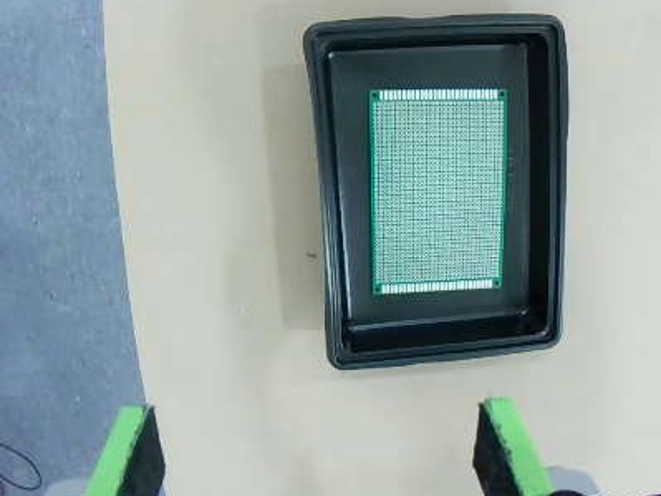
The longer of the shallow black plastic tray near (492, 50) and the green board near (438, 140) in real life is the shallow black plastic tray.
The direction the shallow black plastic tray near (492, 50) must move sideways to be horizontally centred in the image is left.
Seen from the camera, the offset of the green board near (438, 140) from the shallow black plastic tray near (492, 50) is 1.2 inches left, 2.0 inches down and 0.6 inches forward.
